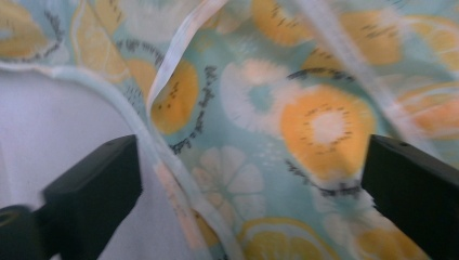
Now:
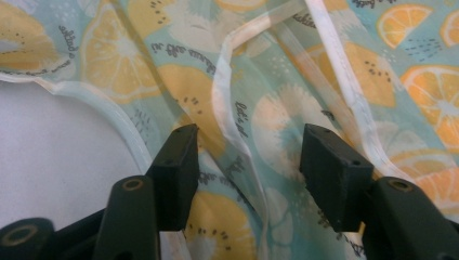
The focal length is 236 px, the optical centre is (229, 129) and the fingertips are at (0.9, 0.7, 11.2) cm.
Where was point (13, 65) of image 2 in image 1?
[8, 53]
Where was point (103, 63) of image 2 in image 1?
[95, 49]
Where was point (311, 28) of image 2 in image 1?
out of view
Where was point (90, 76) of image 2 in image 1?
[85, 61]
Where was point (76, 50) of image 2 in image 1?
[63, 34]
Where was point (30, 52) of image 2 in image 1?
[21, 39]
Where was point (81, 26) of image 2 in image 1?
[66, 11]
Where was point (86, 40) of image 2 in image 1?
[75, 27]
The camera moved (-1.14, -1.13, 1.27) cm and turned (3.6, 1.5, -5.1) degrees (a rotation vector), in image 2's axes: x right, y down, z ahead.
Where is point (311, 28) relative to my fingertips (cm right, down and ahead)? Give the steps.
In image 1: out of view, so can't triangulate
Estimated depth ≈ 10.7 cm
Right of the camera = (x - centre x) * depth / focal length = (311 - 229) * 10.7 / 236 = 3.7 cm
Down from the camera = (y - centre y) * depth / focal length = (28 - 129) * 10.7 / 236 = -4.6 cm
Offset = (right, down, depth) - fingertips = (3.7, -4.6, 10.7) - (0.9, 0.7, 11.2) = (2.8, -5.3, -0.5) cm
Between the fingers? no
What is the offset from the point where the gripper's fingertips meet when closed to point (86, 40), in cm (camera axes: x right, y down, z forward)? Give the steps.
In image 1: (75, 27)
Lens distortion: small
Corrected for the turn = (75, 27) rotated by (-3.6, -1.5, 5.1) degrees = (79, 29)
Parallax in y = 29 - 40 = -11 px
Pixels from centre = 29 - 129 = -100 px
Depth = (focal length * move down - pixels from centre * move ahead) / parallax = (236 * (-1.13) - (-100) * 1.27) / (-11) = (-266.68 - (-127)) / (-11) = -139.68 / (-11) = 12.7 cm
Right of the camera = (x - centre x) * depth / focal length = (86 - 229) * 12.7 / 236 = -7.7 cm
Down from the camera = (y - centre y) * depth / focal length = (40 - 129) * 12.7 / 236 = -4.8 cm
Offset = (right, down, depth) - fingertips = (-7.7, -4.8, 12.7) - (0.9, 0.7, 11.2) = (-8.6, -5.5, 1.5) cm
Between the fingers? no
